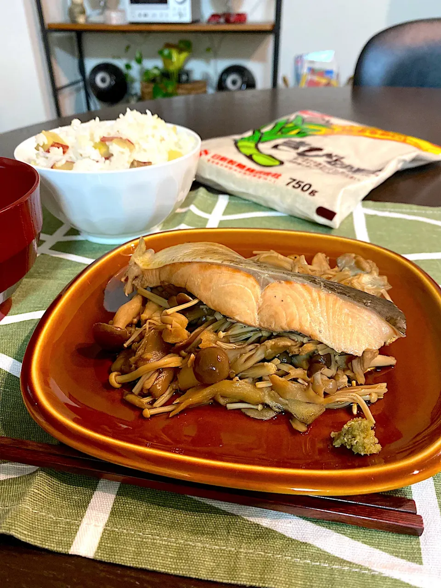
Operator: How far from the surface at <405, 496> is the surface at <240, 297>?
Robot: 120 mm
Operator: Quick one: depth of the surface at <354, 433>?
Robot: 280 mm
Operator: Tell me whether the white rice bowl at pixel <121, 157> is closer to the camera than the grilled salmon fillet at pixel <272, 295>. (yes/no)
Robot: no
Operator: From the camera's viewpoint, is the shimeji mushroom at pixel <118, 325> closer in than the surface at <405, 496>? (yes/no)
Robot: no
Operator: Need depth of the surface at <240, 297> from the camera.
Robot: 322 mm
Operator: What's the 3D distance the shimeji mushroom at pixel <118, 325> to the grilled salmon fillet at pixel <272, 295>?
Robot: 83 mm
